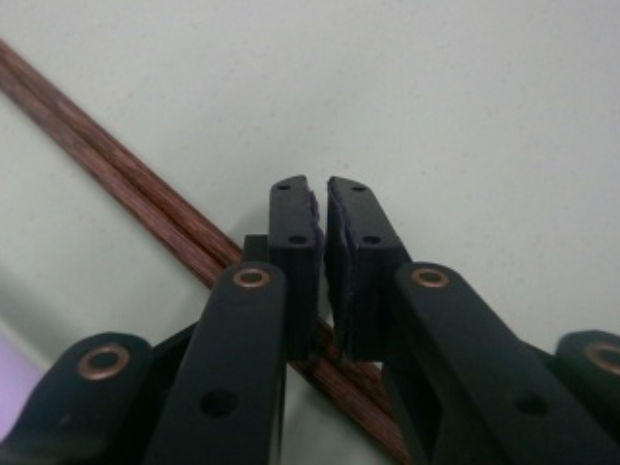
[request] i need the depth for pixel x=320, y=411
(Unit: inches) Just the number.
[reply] 3.7
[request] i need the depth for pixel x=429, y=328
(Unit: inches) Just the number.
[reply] 2.5
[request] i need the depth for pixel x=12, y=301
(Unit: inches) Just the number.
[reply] 4.0
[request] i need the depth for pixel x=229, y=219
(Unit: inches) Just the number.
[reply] 4.4
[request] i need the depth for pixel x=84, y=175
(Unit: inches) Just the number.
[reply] 4.4
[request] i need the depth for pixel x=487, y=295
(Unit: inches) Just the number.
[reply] 4.5
